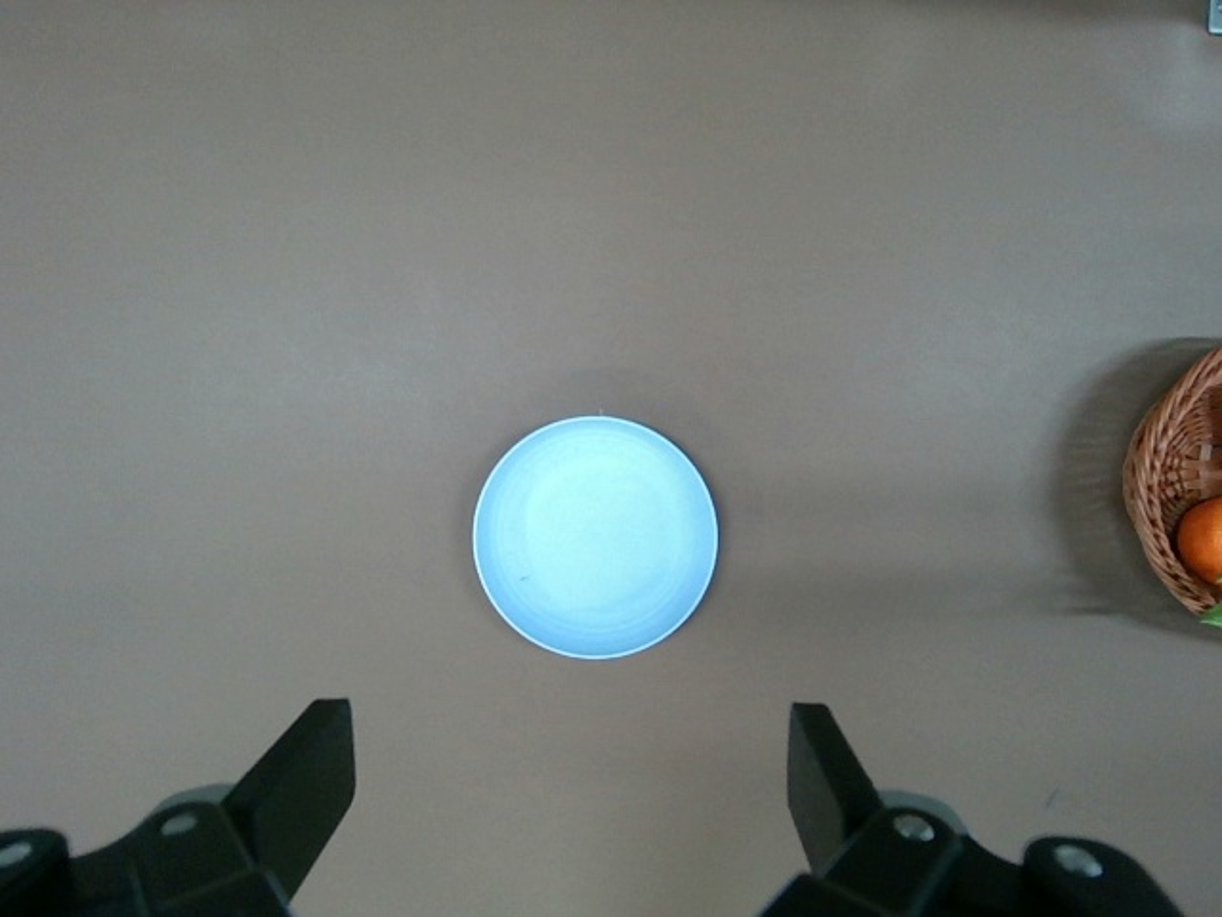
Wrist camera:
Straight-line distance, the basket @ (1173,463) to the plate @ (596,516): 19 in.
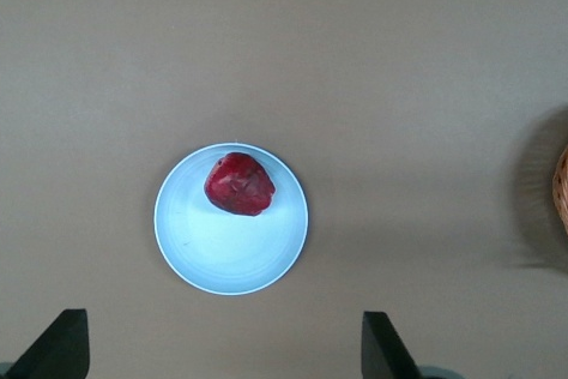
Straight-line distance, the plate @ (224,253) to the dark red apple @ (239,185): 5 in.
